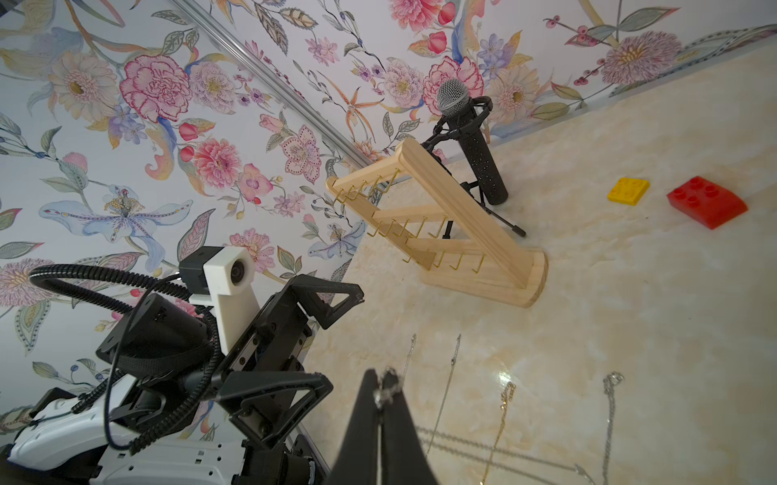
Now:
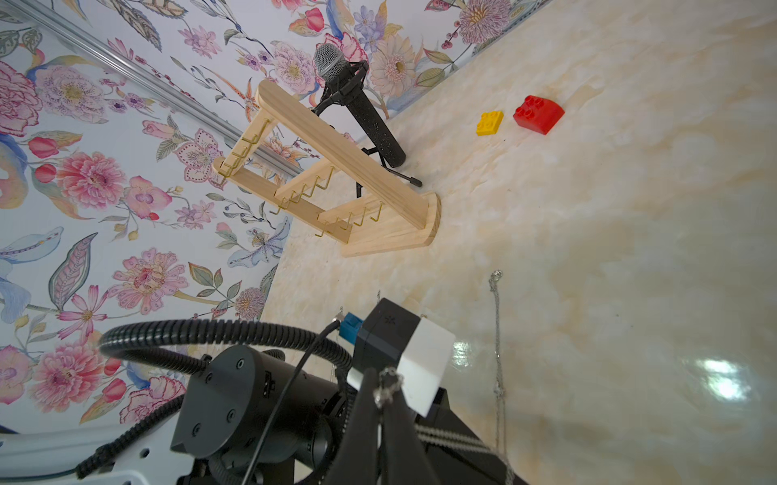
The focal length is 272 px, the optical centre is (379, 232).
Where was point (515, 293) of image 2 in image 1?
[638, 409]
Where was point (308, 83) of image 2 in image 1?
[414, 98]
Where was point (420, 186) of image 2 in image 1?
[523, 236]
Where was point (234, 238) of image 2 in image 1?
[316, 230]
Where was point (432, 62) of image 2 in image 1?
[557, 96]
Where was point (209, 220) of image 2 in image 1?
[299, 210]
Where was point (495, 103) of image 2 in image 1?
[639, 167]
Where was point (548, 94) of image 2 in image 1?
[724, 177]
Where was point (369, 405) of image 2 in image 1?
on the gripper
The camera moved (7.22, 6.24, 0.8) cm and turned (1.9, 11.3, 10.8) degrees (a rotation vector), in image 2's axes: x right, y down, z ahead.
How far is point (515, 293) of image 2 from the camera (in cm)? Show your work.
Match in image 1: (638, 409)
Lens distortion: small, but non-square pixels can throw off triangulation
Depth ~ 29.4 cm
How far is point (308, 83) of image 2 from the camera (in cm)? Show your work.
Match in image 1: (414, 98)
Lens distortion: small, but non-square pixels can throw off triangulation
Depth ~ 67.6 cm
